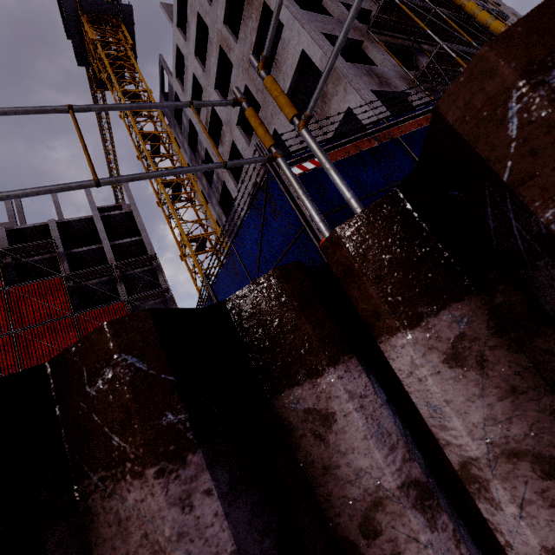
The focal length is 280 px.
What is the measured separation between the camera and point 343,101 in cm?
1173

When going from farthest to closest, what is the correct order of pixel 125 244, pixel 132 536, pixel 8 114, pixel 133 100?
pixel 125 244
pixel 133 100
pixel 8 114
pixel 132 536

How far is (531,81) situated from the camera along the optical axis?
43cm

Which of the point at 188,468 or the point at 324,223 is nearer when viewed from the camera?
the point at 188,468

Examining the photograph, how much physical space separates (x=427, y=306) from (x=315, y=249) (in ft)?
10.1

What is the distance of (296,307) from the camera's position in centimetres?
88

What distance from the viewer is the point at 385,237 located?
805mm

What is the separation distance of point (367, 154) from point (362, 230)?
13.0 feet

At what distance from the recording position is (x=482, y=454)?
67cm

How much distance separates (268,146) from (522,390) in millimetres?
1605

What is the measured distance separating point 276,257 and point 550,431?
406 centimetres

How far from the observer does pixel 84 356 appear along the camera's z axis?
26.9 inches

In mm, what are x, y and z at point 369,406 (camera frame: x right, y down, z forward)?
(268, 373, 804)

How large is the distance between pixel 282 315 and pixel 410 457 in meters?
0.53

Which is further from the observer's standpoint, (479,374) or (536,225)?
(479,374)

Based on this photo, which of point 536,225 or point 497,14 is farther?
point 497,14

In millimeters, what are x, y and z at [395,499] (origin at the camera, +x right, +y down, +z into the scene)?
(306, 573, 718)

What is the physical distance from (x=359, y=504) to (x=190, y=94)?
30.2 m

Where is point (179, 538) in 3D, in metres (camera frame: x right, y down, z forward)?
(-0.19, 0.51, 0.54)

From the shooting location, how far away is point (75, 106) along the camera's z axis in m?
1.40

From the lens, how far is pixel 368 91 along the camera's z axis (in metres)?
11.2

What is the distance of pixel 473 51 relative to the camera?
42.4 ft

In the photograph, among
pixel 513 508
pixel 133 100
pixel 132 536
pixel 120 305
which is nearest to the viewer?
pixel 132 536
